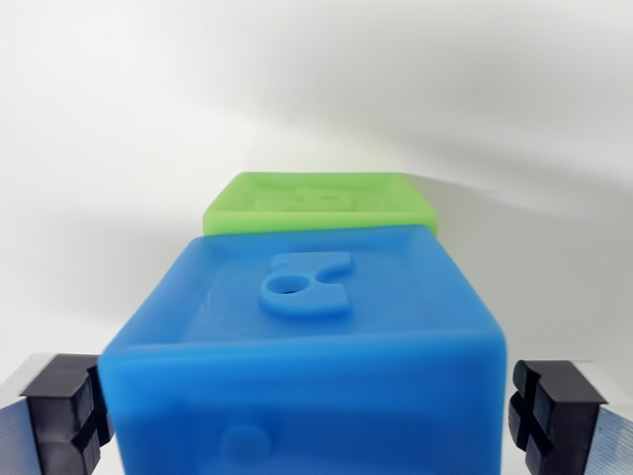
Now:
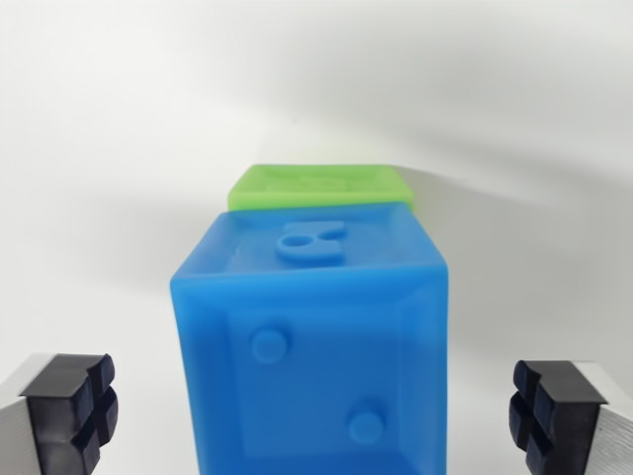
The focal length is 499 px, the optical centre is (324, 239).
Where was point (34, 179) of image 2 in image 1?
out of view
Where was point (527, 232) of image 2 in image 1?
[561, 251]
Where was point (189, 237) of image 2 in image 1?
[165, 258]
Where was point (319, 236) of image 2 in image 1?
[318, 275]
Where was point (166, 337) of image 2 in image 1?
hidden
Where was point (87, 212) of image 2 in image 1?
[46, 228]
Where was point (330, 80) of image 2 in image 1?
[331, 73]
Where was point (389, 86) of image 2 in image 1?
[400, 81]
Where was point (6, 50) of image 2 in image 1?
out of view
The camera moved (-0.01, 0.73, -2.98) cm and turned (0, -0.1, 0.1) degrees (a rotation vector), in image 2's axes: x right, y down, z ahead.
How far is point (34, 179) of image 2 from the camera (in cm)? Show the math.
In image 1: out of view, so can't triangulate
Depth ~ 20.2 cm
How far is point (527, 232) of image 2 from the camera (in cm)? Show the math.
In image 1: (561, 251)
Lens distortion: small
Corrected for the turn = (561, 251) rotated by (0, 0.1, -0.1) degrees = (562, 251)
Shift in x = 562 - 527 = 35 px
Pixels from centre = 562 - 324 = 238 px
Depth = (focal length * move right - pixels from centre * move ahead) / shift = (499 * (-0.01) - 238 * (-2.98)) / 35 = (-4.99 - (-709.24)) / 35 = 704.25 / 35 = 20.1 cm
